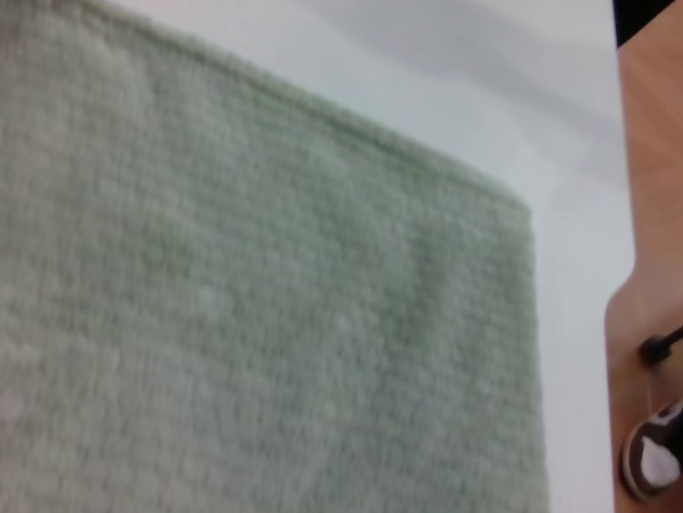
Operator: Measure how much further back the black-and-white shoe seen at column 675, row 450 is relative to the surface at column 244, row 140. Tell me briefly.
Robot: The black-and-white shoe seen at column 675, row 450 is 1.071 m farther back.
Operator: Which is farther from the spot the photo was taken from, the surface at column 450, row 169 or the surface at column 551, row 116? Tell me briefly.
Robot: The farther one is the surface at column 551, row 116.
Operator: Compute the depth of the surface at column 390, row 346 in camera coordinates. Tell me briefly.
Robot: Depth: 0.316 m.
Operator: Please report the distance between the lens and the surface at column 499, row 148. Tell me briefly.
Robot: The surface at column 499, row 148 sits about 0.439 m away.
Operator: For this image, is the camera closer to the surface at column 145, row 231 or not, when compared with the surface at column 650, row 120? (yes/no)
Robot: Yes
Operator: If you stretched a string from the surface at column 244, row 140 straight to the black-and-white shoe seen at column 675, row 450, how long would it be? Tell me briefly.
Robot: That's roughly 1.291 m.
